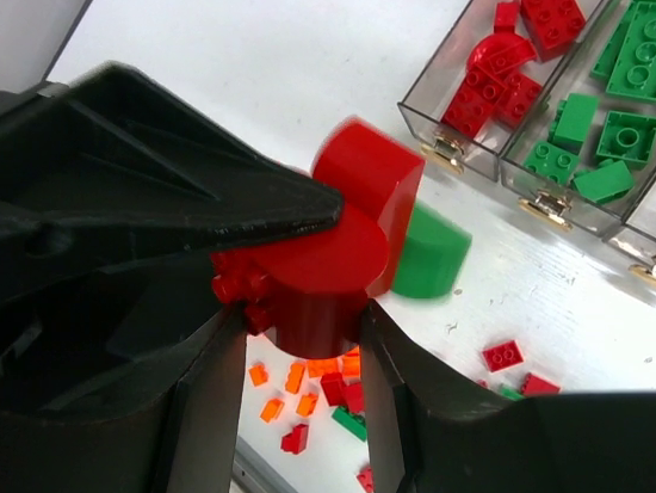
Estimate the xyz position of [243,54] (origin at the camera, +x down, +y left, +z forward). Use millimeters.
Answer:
(-188, 83, 461)

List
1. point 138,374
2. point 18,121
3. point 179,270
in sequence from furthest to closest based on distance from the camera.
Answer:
point 179,270 > point 18,121 > point 138,374

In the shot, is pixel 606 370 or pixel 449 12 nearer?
pixel 606 370

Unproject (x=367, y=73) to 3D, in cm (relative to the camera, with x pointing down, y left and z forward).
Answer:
(-15.1, -3.5, 41.2)

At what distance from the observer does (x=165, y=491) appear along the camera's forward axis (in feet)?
0.212

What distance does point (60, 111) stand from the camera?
12.2cm

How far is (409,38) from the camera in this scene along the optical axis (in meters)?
0.404

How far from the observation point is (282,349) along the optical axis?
0.143 m

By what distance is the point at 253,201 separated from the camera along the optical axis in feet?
0.435

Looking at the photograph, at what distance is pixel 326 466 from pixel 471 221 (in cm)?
22.4

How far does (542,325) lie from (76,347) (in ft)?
0.995

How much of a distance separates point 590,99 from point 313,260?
0.279 metres

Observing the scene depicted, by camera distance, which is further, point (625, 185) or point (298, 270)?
point (625, 185)

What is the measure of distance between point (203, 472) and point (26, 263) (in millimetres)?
58

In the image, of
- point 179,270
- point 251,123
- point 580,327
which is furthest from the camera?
point 251,123

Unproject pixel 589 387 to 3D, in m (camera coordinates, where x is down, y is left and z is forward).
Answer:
(0.096, -0.178, 0.320)

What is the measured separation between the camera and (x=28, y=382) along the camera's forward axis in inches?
4.99

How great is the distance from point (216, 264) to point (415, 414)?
90 mm

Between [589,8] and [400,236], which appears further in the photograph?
[589,8]

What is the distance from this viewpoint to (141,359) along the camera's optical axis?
137 mm

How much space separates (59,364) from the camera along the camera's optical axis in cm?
13.1

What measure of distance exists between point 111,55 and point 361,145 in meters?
0.487

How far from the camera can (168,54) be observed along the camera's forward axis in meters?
0.494
